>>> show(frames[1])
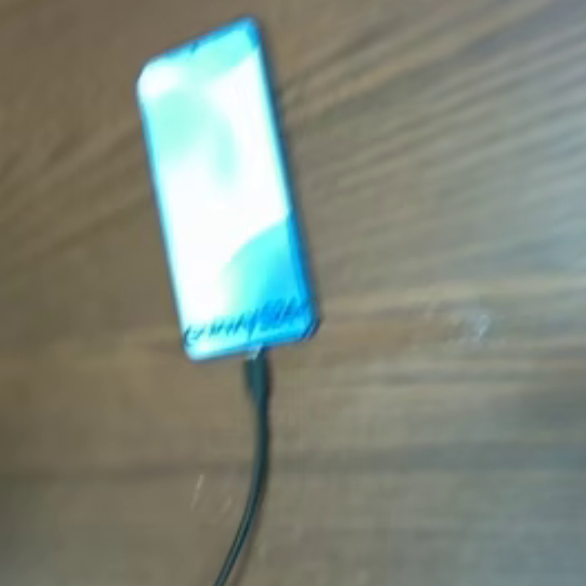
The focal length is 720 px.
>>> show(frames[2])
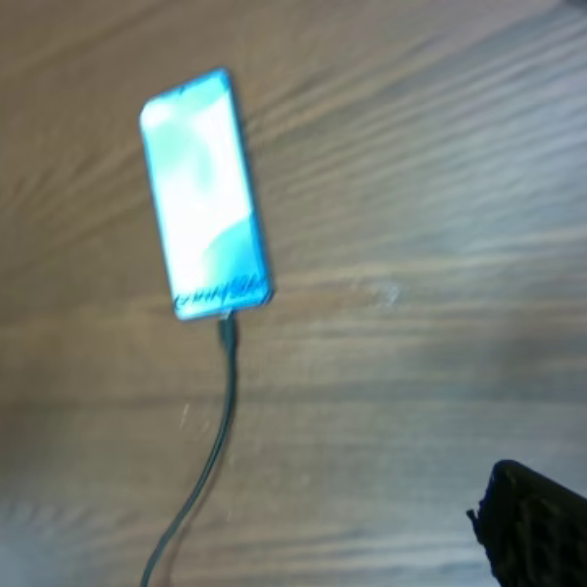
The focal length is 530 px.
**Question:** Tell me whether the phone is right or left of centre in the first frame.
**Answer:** left

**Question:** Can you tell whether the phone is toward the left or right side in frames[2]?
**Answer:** left

